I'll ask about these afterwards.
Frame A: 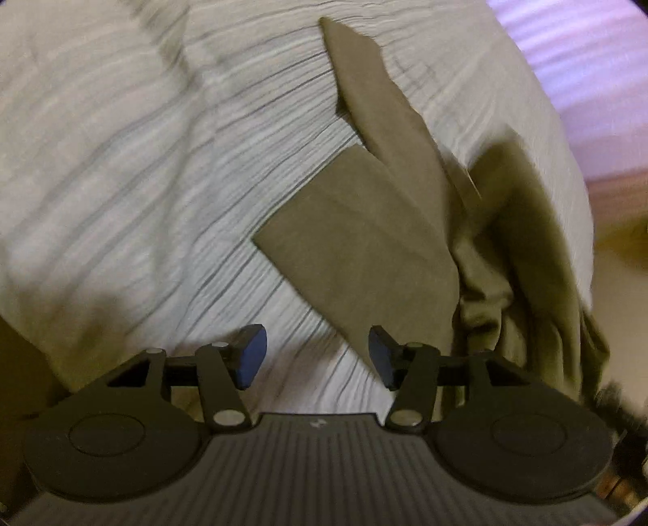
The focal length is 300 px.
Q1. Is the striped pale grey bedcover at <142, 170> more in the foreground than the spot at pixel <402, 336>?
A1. Yep.

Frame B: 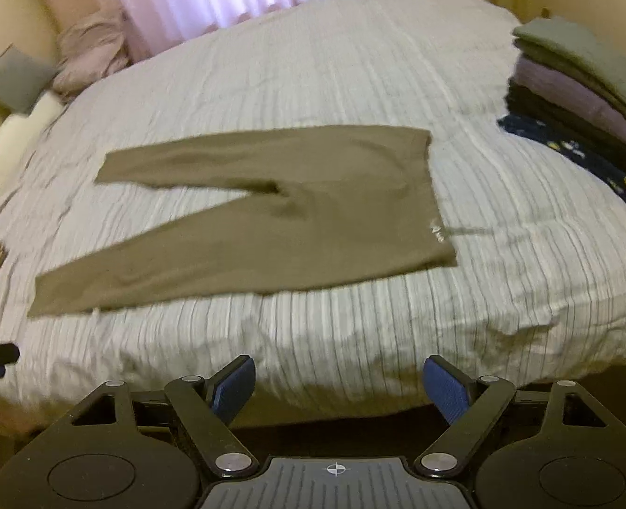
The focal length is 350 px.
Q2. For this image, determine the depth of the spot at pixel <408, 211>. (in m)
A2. 0.450m.

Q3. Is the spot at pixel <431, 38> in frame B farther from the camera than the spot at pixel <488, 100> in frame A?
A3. Yep.

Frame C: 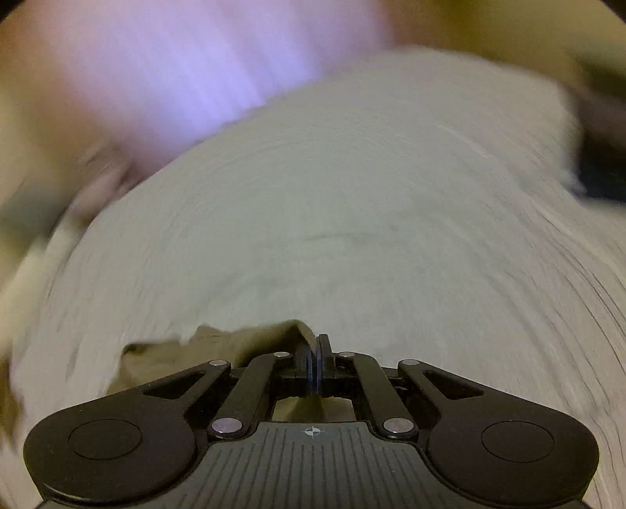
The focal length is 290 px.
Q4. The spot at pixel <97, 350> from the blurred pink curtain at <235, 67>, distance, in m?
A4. 1.293m.

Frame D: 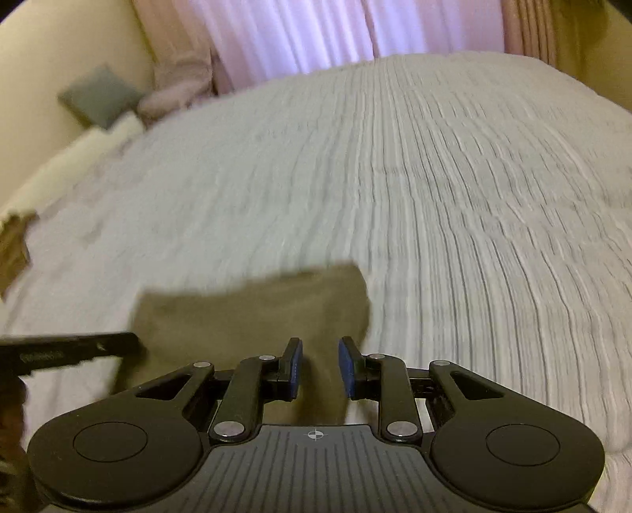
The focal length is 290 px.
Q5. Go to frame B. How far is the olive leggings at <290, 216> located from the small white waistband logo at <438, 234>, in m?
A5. 0.210m.

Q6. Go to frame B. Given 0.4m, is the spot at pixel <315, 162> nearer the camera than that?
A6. Nope.

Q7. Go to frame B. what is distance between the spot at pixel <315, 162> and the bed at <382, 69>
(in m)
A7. 0.364m.

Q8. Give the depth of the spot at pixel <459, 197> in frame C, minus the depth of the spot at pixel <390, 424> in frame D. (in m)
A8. 0.244m.

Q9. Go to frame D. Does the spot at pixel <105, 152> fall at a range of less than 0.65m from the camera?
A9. Nope.

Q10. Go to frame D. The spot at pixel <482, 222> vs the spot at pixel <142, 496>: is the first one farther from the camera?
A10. Yep.

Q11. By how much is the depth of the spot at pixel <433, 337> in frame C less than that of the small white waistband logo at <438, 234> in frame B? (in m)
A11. 0.201m.

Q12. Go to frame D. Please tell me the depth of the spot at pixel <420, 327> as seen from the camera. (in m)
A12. 0.215m.

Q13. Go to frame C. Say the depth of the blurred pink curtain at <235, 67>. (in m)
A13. 1.079m.

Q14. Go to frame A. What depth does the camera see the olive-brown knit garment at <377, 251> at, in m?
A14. 0.199m.

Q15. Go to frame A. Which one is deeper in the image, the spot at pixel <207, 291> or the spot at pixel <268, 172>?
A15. The spot at pixel <268, 172>.

